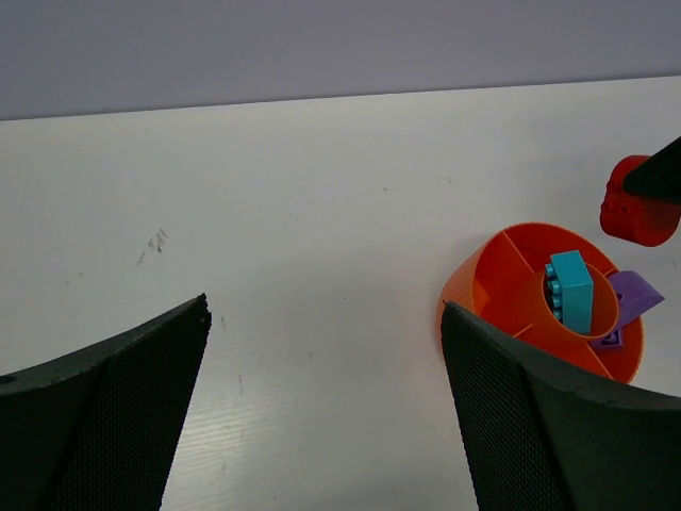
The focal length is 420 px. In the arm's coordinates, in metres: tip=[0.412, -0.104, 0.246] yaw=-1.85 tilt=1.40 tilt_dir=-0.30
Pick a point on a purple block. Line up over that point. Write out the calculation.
Purple block: pixel (636, 293)
Going straight down, the gripper lands at: (296, 413)
Error right in the picture ≈ 0.250 m
Error up in the picture ≈ 0.077 m
Picture right, in the arm's axes = (cos(yaw), sin(yaw)) = (cos(-1.85), sin(-1.85)) = (-0.276, -0.961)
Picture up, in the arm's axes = (-sin(yaw), cos(yaw)) = (0.961, -0.276)
Move = error right × picture right + error up × picture up = 0.250 × (-0.276, -0.961) + 0.077 × (0.961, -0.276) = (0.005, -0.262) m
New position = tip + move = (0.412, -0.104) + (0.005, -0.262) = (0.417, -0.366) m
Distance to move = √(0.005² + (-0.262)²) = 0.262 m
Already lined up (within 0.02 m)? 0.262 ≥ 0.02, so no
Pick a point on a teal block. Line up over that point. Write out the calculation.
Teal block: pixel (575, 290)
Going straight down, the gripper lands at: (296, 413)
Error right in the picture ≈ 0.176 m
Error up in the picture ≈ 0.061 m
Picture right, in the arm's axes = (cos(yaw), sin(yaw)) = (cos(-1.85), sin(-1.85)) = (-0.276, -0.961)
Picture up, in the arm's axes = (-sin(yaw), cos(yaw)) = (0.961, -0.276)
Move = error right × picture right + error up × picture up = 0.176 × (-0.276, -0.961) + 0.061 × (0.961, -0.276) = (0.010, -0.186) m
New position = tip + move = (0.412, -0.104) + (0.010, -0.186) = (0.422, -0.290) m
Distance to move = √(0.010² + (-0.186)²) = 0.186 m
Already lined up (within 0.02 m)? 0.186 ≥ 0.02, so no
